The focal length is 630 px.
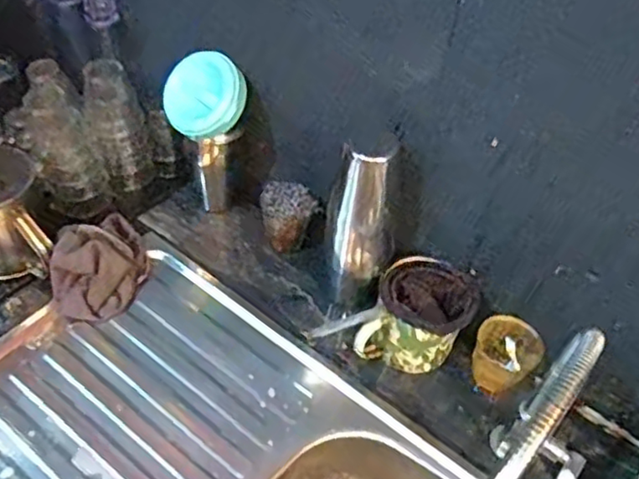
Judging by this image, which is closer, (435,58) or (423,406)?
(435,58)

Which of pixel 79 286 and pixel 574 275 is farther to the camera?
pixel 79 286

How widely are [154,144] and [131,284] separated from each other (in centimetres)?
21.8

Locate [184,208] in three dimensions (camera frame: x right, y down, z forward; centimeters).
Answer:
(-19.0, -4.3, 89.6)

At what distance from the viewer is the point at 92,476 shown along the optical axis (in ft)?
2.097

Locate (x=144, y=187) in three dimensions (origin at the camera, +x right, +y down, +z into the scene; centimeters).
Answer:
(-24.8, -7.3, 90.0)

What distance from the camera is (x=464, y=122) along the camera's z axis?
0.632 m

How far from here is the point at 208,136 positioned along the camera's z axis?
0.798 meters

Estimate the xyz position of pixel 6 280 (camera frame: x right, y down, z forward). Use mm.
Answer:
(-389, 52, 789)

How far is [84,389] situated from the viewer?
27.87 inches

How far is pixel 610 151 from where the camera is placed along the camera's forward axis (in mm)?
561

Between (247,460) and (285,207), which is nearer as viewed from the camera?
(247,460)

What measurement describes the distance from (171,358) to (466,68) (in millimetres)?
463

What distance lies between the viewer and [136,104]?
0.823m

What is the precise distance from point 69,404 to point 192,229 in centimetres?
28.8

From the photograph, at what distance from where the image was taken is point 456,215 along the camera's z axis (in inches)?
27.81

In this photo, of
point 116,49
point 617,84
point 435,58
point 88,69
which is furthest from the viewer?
point 116,49

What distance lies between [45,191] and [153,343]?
237 mm

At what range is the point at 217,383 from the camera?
2.409 feet

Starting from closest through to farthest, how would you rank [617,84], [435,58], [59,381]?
[617,84], [435,58], [59,381]

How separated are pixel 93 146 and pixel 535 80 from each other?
517 mm

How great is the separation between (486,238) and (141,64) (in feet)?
1.690

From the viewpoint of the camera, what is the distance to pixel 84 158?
774 mm
